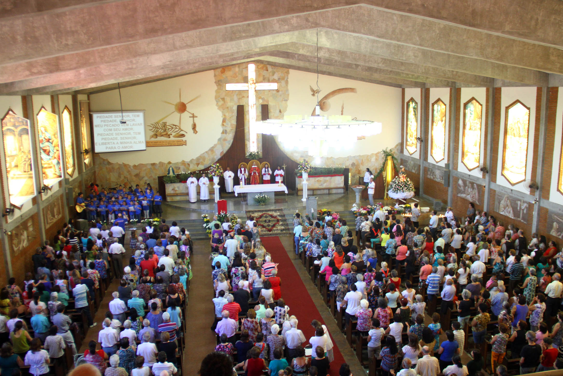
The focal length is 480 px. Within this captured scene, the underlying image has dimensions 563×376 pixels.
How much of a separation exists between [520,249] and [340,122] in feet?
26.6

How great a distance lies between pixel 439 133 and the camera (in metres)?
20.2

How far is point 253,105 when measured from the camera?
19.4 meters

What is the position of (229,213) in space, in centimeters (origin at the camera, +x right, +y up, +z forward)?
(-209, -100, 1922)

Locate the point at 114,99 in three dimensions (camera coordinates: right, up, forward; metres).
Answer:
(-7.51, 3.95, 21.64)

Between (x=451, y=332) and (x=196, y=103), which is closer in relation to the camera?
(x=451, y=332)

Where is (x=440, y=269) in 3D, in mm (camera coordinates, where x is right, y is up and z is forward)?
(3536, -1811, 10725)

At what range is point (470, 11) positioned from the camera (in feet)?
22.9

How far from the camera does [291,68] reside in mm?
22641

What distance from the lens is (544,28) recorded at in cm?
739

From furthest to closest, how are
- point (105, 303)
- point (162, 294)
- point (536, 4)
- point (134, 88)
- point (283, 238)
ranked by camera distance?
point (134, 88), point (283, 238), point (105, 303), point (162, 294), point (536, 4)

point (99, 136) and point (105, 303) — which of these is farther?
point (99, 136)

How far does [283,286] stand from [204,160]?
11.3 m

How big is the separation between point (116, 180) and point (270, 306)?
50.6ft

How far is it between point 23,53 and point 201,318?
7064mm

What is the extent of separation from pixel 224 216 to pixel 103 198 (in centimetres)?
510

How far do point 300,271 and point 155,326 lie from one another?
6142 mm

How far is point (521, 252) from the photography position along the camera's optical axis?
13.3 m

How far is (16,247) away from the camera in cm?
1253

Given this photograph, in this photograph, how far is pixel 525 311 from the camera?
8.62m

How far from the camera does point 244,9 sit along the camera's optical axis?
660 cm

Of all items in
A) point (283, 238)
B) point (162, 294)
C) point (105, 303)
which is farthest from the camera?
point (283, 238)

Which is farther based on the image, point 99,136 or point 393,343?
point 99,136
